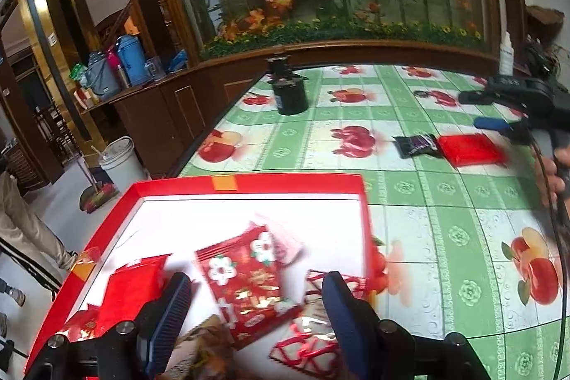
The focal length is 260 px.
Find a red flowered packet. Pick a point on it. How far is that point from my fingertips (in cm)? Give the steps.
Where the fingertips would meet: pixel (255, 276), depth: about 13.1 cm
Red flowered packet: pixel (239, 267), depth: about 16.1 cm
Ahead = object depth - fingertip depth = 16.1 - 13.1 = 3.0 cm
Right of the fingertips: about -1.0 cm
Down from the fingertips: about 0.2 cm
Straight-line distance = sqrt(ahead^2 + right^2 + down^2) = sqrt(3.0^2 + (-1.0)^2 + 0.2^2) = 3.2 cm
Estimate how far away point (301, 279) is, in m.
0.183
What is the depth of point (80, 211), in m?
1.925
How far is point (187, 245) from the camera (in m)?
0.234
